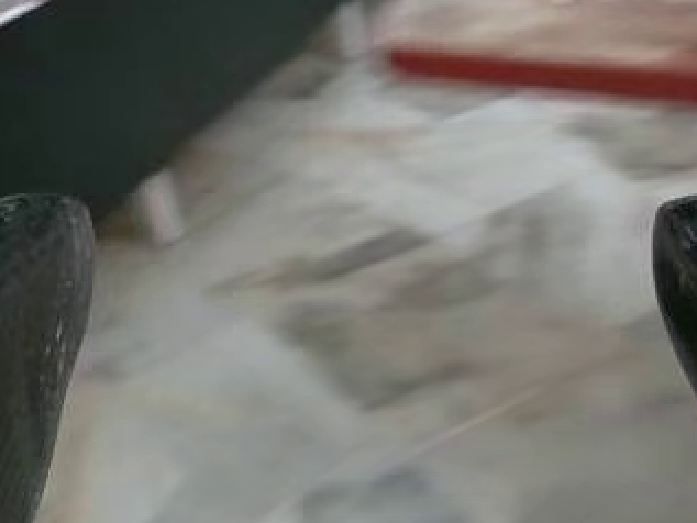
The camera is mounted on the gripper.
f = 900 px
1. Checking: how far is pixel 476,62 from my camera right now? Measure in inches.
15.1
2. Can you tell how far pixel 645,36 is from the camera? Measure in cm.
35.3
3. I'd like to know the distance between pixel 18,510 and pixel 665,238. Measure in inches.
2.8
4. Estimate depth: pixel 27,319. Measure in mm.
79
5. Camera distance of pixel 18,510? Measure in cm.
8.0
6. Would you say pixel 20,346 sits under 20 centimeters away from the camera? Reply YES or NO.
YES
